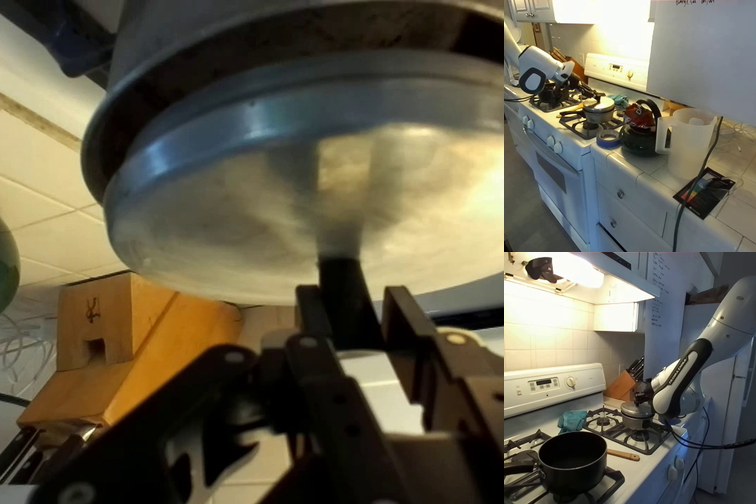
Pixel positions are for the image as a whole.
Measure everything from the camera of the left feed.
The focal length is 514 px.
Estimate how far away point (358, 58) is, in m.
0.111
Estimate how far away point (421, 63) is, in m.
0.110
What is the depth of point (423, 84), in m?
0.108
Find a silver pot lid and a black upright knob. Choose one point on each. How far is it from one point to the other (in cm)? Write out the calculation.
Silver pot lid: pixel (349, 190), depth ~ 12.6 cm
Black upright knob: pixel (349, 308), depth ~ 15.3 cm
Offset in the image plane ~ 3.2 cm
Depth offset = 15.3 - 12.6 = 2.7 cm
Distance = sqrt(offset in the image plane**2 + depth offset**2) = sqrt(3.2**2 + 2.7**2) = 4.2 cm
